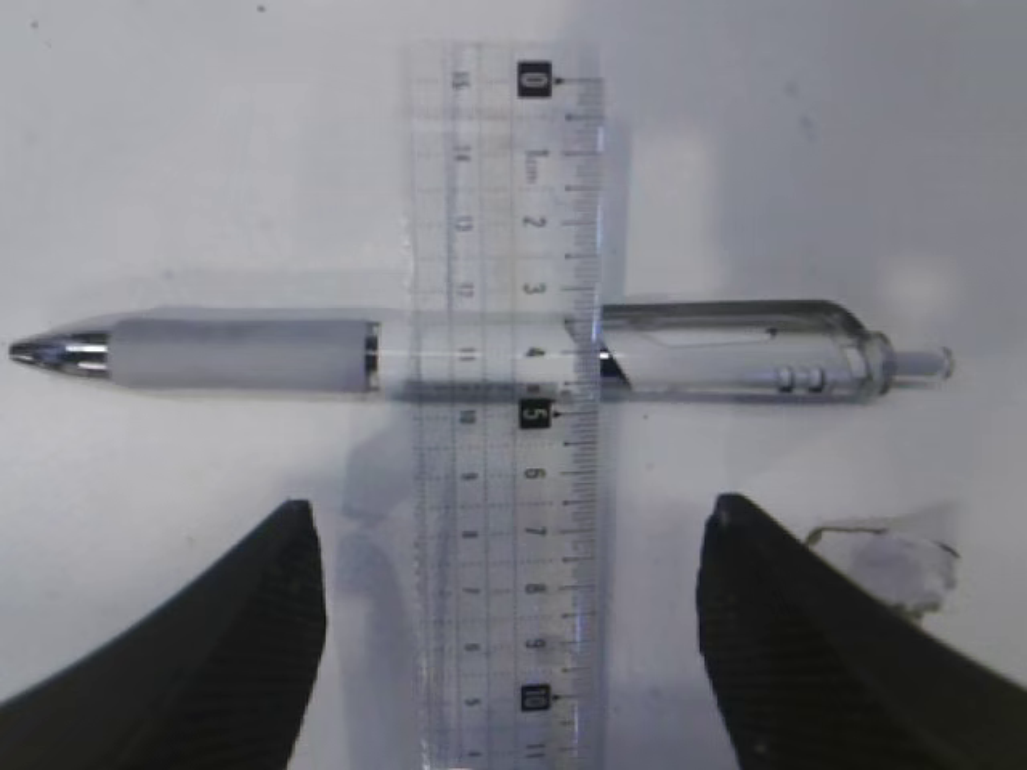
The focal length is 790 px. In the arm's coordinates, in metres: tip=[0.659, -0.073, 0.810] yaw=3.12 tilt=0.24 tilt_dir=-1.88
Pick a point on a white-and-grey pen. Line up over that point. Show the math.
White-and-grey pen: at (790, 348)
Where the gripper would land: (502, 491)
Offset right in the image ≈ 0.046 m
Offset up in the image ≈ 0.024 m
Image right, in the arm's axes = (cos(yaw), sin(yaw)) = (cos(3.12), sin(3.12)) = (-1.000, 0.022)
Image up, in the arm's axes = (-sin(yaw), cos(yaw)) = (-0.022, -1.000)
Move = offset right × image right + offset up × image up = 0.046 × (-1.000, 0.022) + 0.024 × (-0.022, -1.000) = (-0.047, -0.023) m
New position = tip + move = (0.659, -0.073) + (-0.047, -0.023) = (0.612, -0.096) m
Length of the move = √((-0.047)² + (-0.023)²) = 0.052 m
Lined up before moving (within 0.02 m)? 0.052 ≥ 0.02, so no
